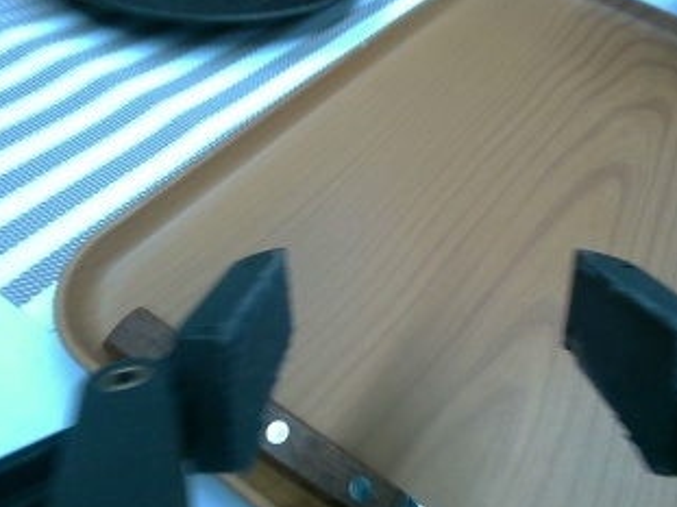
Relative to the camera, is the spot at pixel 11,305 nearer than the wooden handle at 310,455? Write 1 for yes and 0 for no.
0

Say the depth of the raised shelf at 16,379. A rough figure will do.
I don't see any raised shelf in this image.

